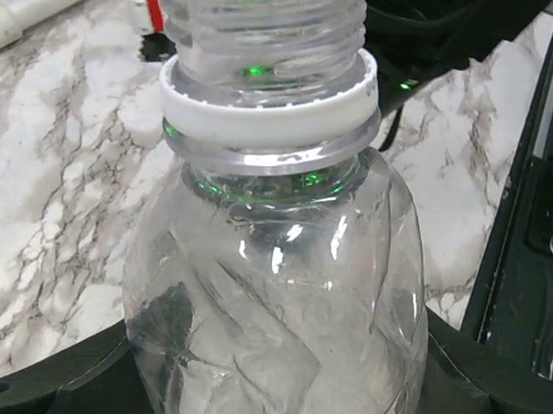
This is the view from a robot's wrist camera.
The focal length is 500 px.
Question: Point (407, 108) is less than 1000 millimeters from camera, true? True or false?
Answer: True.

Question: Depth check: which is nearer the camera, point (108, 352) or point (503, 247)?
Answer: Point (108, 352).

Question: What distance is point (465, 239) from the camera at?
Answer: Roughly 433 millimeters.

Question: At what distance from the camera does point (527, 170) appear?
Answer: Roughly 480 millimeters.

Question: Tell me the distance from the viewpoint to point (72, 149).
Answer: Roughly 440 millimeters.

Question: Depth reading at point (149, 144)?
Answer: Roughly 450 millimeters.

Question: distance point (108, 352) and point (527, 170)
Answer: Roughly 481 millimeters.

